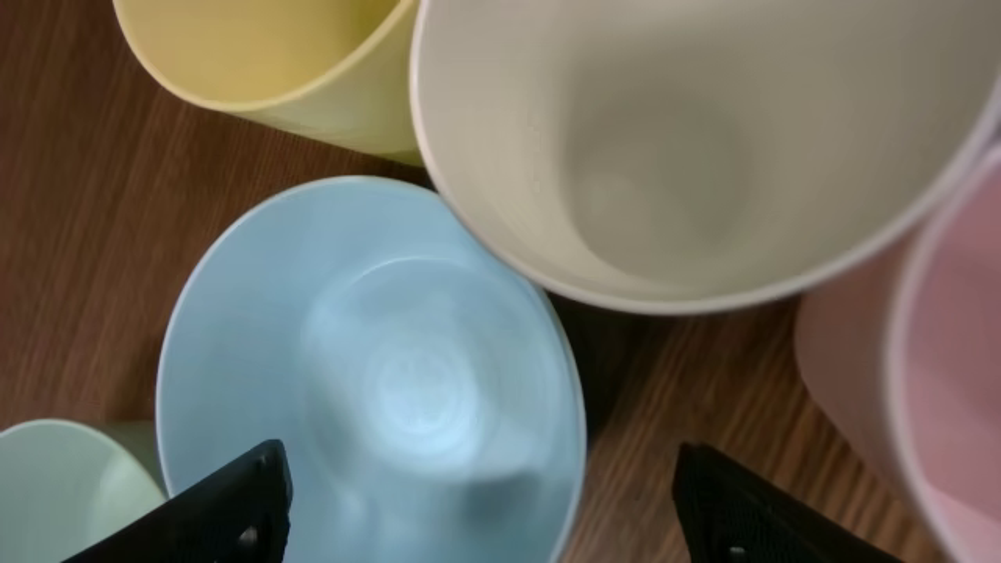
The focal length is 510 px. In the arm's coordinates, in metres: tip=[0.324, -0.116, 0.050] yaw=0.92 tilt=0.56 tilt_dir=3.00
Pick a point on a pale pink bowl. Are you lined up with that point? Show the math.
Pale pink bowl: at (904, 290)
Where the gripper would land: (554, 406)
Offset right in the picture ≈ 0.057 m
Offset up in the picture ≈ 0.032 m
Picture right, in the arm's axes = (cos(yaw), sin(yaw)) = (cos(0.92), sin(0.92)) = (0.606, 0.796)
Picture up, in the arm's axes = (-sin(yaw), cos(yaw)) = (-0.796, 0.606)
Move = offset right · picture right + offset up · picture up = 0.057 · (0.606, 0.796) + 0.032 · (-0.796, 0.606) = (0.009, 0.065) m
Goal = tip + move = (0.324, -0.116) + (0.009, 0.065) = (0.333, -0.051) m
Distance to move = √(0.009² + 0.065²) = 0.066 m
Lined up (within 0.02 m)? 0.066 ≥ 0.02, so no
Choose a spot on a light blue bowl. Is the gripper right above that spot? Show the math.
Light blue bowl: at (366, 344)
Where the gripper would land: (554, 406)
Offset right in the picture ≈ -0.066 m
Offset up in the picture ≈ 0.016 m
Picture right, in the arm's axes = (cos(yaw), sin(yaw)) = (cos(0.92), sin(0.92)) = (0.606, 0.796)
Picture up, in the arm's axes = (-sin(yaw), cos(yaw)) = (-0.796, 0.606)
Move = offset right · picture right + offset up · picture up = -0.066 · (0.606, 0.796) + 0.016 · (-0.796, 0.606) = (-0.053, -0.043) m
Goal = tip + move = (0.324, -0.116) + (-0.053, -0.043) = (0.271, -0.159) m
Distance to move = √((-0.053)² + (-0.043)²) = 0.068 m
Lined up (within 0.02 m)? 0.068 ≥ 0.02, so no
